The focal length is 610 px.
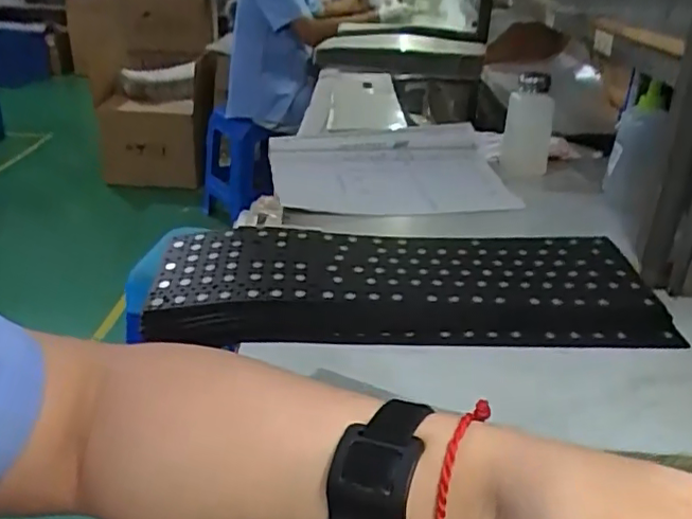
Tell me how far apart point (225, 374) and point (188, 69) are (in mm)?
2115

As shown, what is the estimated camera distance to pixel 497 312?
1.674ft

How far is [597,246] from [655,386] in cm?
18.7

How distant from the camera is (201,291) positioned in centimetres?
50.1

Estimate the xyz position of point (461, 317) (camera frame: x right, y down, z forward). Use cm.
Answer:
(9.4, 4.7, 50.4)

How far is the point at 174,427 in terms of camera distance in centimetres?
30.4

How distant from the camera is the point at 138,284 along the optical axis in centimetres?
131.7

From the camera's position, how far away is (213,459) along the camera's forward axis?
0.296 metres

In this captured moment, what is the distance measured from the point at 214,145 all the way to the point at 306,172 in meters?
1.613

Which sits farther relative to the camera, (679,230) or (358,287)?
(679,230)

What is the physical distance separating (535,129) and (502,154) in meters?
0.066

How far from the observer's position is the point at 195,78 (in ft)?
7.162

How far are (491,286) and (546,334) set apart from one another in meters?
0.065

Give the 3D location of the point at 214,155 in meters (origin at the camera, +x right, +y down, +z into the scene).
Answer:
(-0.505, -0.401, 2.329)

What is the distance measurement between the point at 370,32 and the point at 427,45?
11.7cm

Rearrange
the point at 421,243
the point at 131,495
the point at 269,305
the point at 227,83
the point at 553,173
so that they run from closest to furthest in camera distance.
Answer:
the point at 131,495, the point at 269,305, the point at 421,243, the point at 553,173, the point at 227,83

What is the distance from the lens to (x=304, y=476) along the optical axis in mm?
269

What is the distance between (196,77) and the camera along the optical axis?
2.169m

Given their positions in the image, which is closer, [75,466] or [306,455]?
[306,455]

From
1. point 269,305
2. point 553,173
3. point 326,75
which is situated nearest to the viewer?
point 269,305

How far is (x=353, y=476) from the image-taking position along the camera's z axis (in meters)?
0.253

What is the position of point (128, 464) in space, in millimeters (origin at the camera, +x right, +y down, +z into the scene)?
(-111, 105, 308)

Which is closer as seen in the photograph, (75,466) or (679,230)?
(75,466)
